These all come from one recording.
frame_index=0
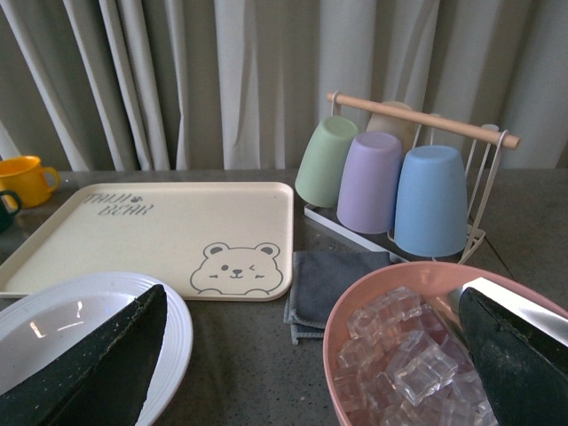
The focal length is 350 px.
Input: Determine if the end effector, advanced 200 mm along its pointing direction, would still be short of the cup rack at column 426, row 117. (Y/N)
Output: Y
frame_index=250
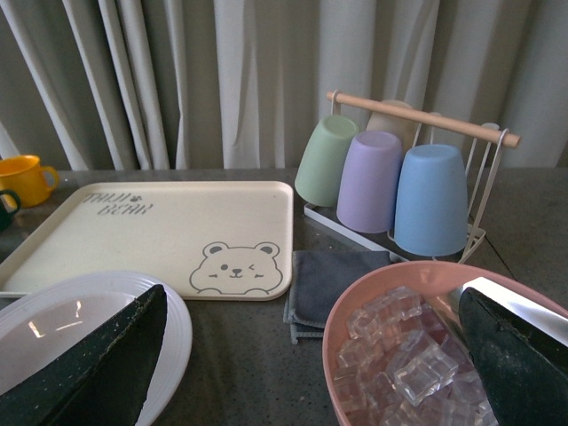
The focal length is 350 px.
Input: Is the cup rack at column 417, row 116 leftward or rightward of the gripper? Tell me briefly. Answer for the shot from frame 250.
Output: Going by the photo, right.
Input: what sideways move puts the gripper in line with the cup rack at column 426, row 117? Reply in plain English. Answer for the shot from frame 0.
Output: For the cup rack at column 426, row 117: 165 mm to the right.
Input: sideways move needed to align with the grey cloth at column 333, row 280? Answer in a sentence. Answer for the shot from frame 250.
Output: It comes to 49 mm to the right.
